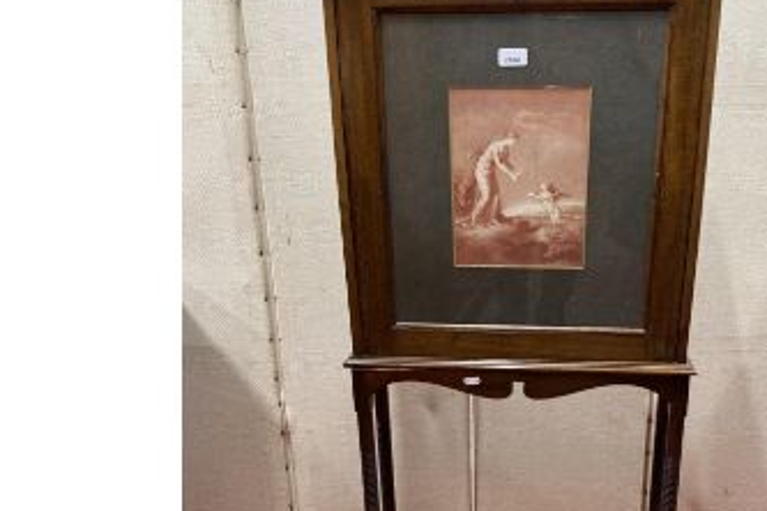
Query: Does pixel 242,169 sit beyond the 2 feet mark from the camera?
1. Yes
2. No
Result: 1. Yes
Query: Estimate the distance that separates the mahogany folio stand at 535,390 and the framed picture at 521,148. Round it.
Result: 1 foot
Query: Compare the depth of the framed picture at 521,148 and pixel 593,500. Which is farther?
1. the framed picture at 521,148
2. pixel 593,500
Result: 2. pixel 593,500
Query: From where this photo was taken, how far away is the mahogany folio stand at 535,390?
1. 5 feet
2. 2 feet
3. 8 feet
4. 16 feet
Result: 1. 5 feet
Query: What distance is pixel 491,426 from the camera at?
1. 6 feet
2. 12 feet
Result: 1. 6 feet
Query: Where along the depth axis is pixel 291,206, counting from the camera?
1. 9 feet
2. 5 feet
3. 14 feet
4. 21 feet
Result: 2. 5 feet
Query: what's the real distance pixel 593,500 to pixel 491,426
Round it.
Result: 1 foot
